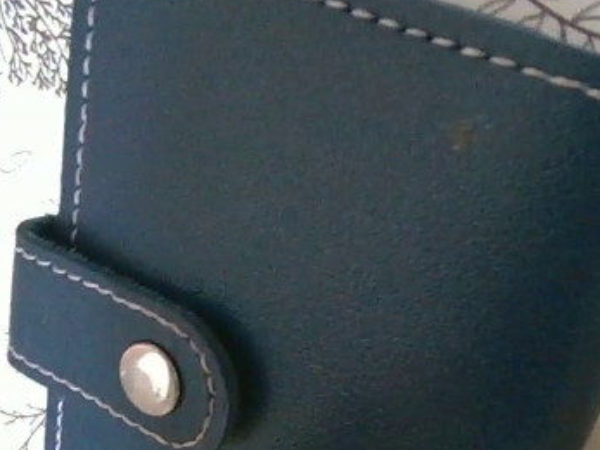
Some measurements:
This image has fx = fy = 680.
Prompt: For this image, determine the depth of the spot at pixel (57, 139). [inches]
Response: 4.5 in

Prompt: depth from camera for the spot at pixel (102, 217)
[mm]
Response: 91 mm

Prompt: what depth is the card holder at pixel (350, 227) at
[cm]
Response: 7.0 cm

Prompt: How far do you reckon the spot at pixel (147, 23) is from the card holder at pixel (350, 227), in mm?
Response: 33 mm

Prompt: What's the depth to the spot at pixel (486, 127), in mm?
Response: 60 mm

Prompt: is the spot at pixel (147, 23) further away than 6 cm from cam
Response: yes

